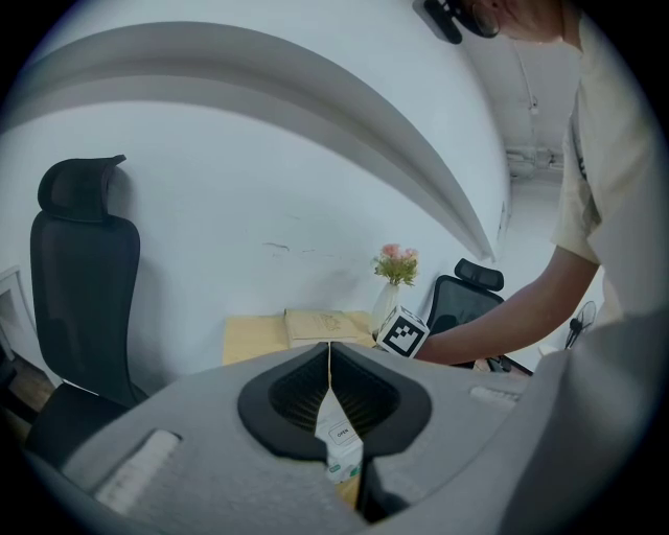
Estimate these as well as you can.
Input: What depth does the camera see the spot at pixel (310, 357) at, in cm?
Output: about 8.0 cm
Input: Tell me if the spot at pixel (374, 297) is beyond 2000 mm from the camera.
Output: no
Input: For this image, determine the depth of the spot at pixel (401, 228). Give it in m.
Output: about 0.728 m
